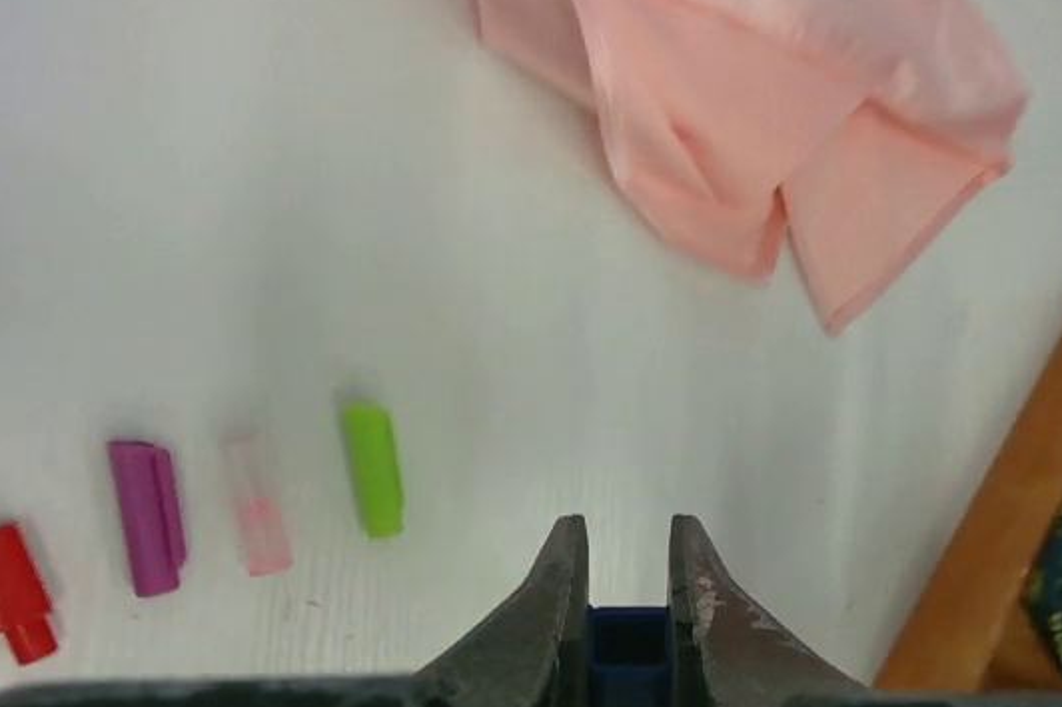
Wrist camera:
Question: Compared to the magenta cap at (x=146, y=518), is the small navy-blue plastic pen cap at (x=629, y=664) down or up on screen?
Answer: down

Question: Which way, up or down in the image, would the lime-green cylindrical cap at (x=372, y=470) have to slide to end up at the small navy-blue plastic pen cap at (x=629, y=664)?
Answer: down

Question: Would carrying the small navy-blue plastic pen cap at (x=629, y=664) to the lime-green cylindrical cap at (x=372, y=470) move it farther from the camera or closer to the camera?
Answer: farther

Question: Which way, left or right, should the small navy-blue plastic pen cap at (x=629, y=664) be dragged across the image to reach the lime-green cylindrical cap at (x=372, y=470)?
Answer: left

Question: So in this shot, is the small navy-blue plastic pen cap at (x=629, y=664) right or left of the red cap at (x=18, y=598)?
Answer: right

Question: Moving the small navy-blue plastic pen cap at (x=629, y=664) so it sits at the magenta cap at (x=146, y=518): farther from the camera, or closer to the camera?
Answer: farther

Question: If the robot picked up the red cap at (x=18, y=598) and carried it over to the lime-green cylindrical cap at (x=372, y=470), would it move up or down in the image?
Answer: up

Question: Is the red cap at (x=18, y=598) sitting left or right of the pale pink translucent cap at (x=252, y=532) in the photo?
Answer: left

